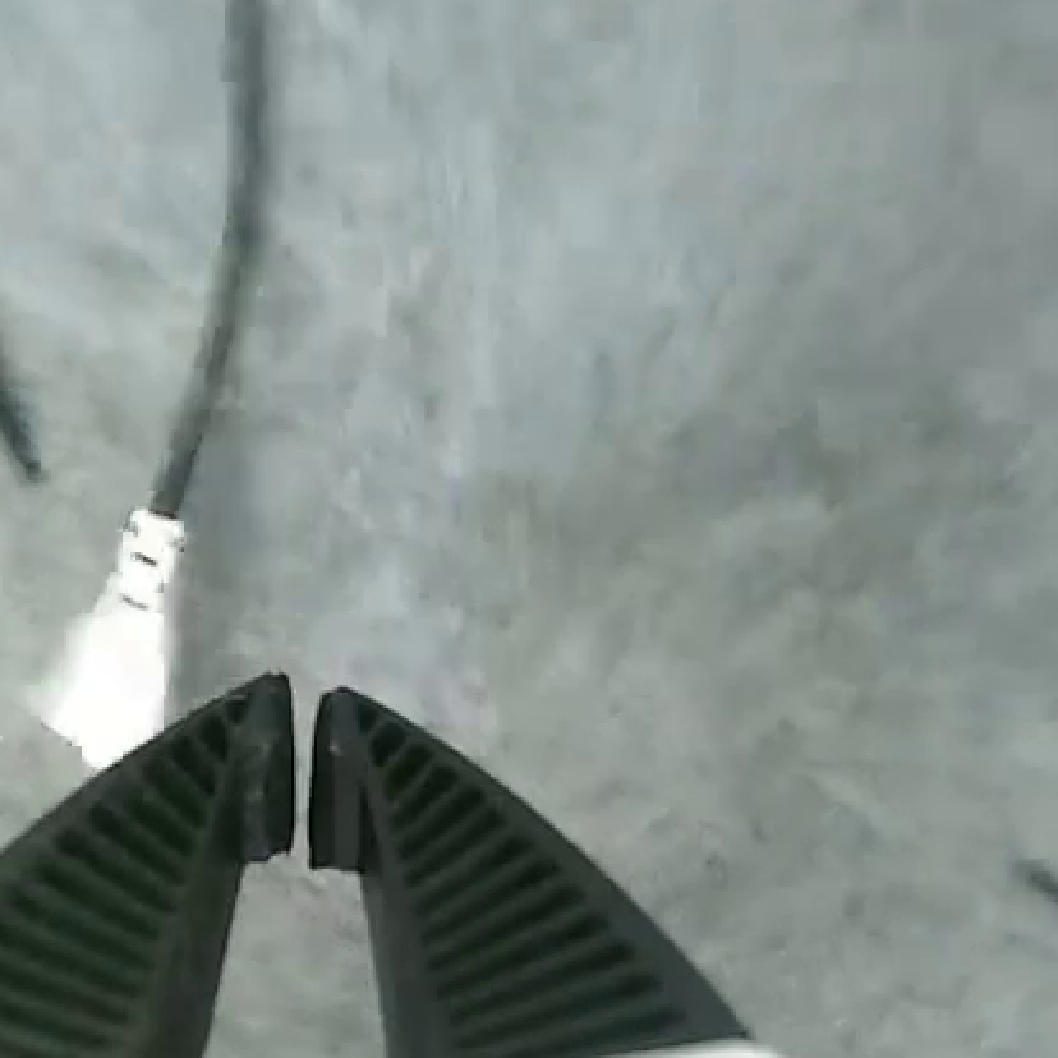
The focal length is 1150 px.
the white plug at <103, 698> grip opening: 1.8 centimetres
